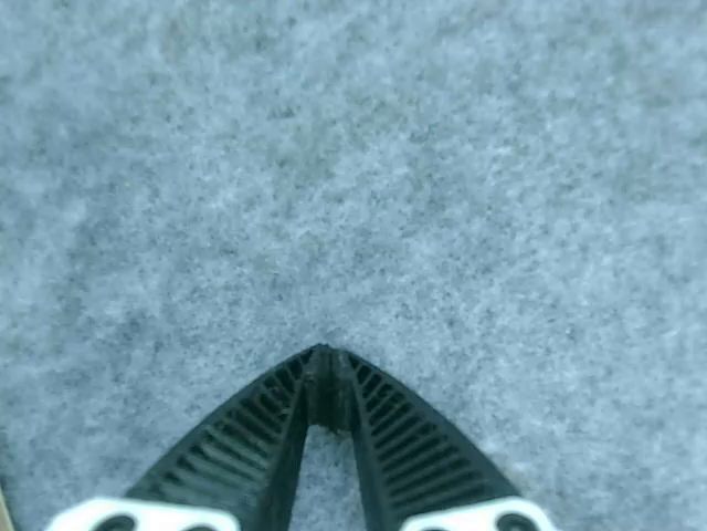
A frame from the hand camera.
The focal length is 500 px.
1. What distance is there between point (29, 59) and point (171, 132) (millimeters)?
Roughly 40 mm in a straight line.
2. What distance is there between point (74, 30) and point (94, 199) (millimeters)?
Roughly 40 mm in a straight line.
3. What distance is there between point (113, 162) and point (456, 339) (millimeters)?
Roughly 92 mm in a straight line.
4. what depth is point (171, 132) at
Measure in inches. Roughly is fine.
The camera is 5 in from point (171, 132).
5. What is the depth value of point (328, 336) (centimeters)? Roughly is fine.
12 cm, roughly.
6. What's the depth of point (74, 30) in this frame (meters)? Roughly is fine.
The camera is 0.12 m from point (74, 30).
